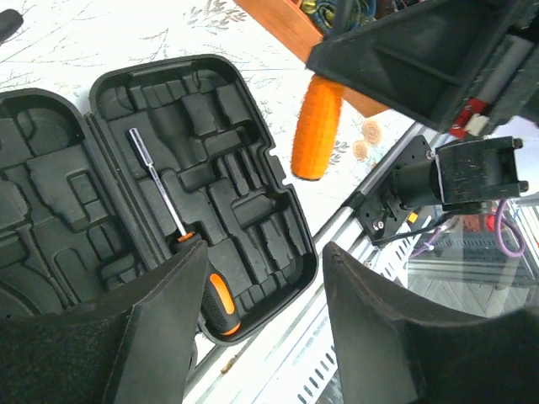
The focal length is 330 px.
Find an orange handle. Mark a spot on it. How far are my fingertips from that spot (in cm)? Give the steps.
Where the fingertips would meet: at (263, 247), depth ≈ 14.9 cm
Orange handle: at (317, 128), depth ≈ 19.5 cm
Forward = object depth − fingertip depth = 19.5 − 14.9 = 4.6 cm
Right of the fingertips ≈ 3.1 cm
Down from the fingertips ≈ -6.5 cm
Straight-line distance = √(forward² + right² + down²) = √(4.6² + 3.1² + (-6.5)²) = 8.5 cm
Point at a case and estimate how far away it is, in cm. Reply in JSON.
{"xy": [87, 225], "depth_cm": 25.1}
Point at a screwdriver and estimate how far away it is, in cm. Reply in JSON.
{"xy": [220, 310], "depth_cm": 28.5}
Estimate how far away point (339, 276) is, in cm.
11.2
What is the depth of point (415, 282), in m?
0.480
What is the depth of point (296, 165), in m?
0.208
